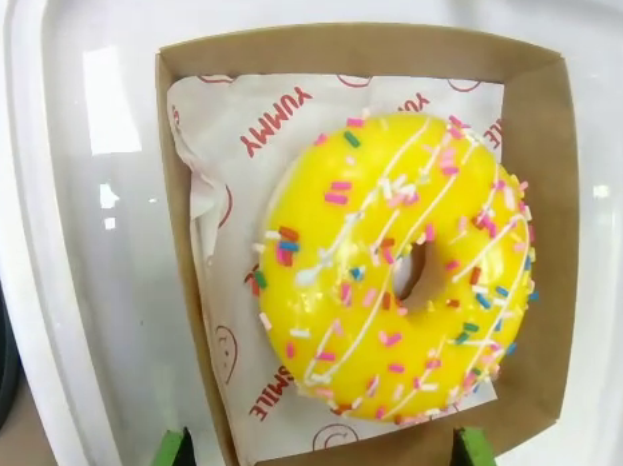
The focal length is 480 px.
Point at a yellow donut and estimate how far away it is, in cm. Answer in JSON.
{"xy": [385, 186], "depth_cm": 11.4}
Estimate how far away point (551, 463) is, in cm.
22.7
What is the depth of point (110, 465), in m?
0.126
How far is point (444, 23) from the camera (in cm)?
14.8
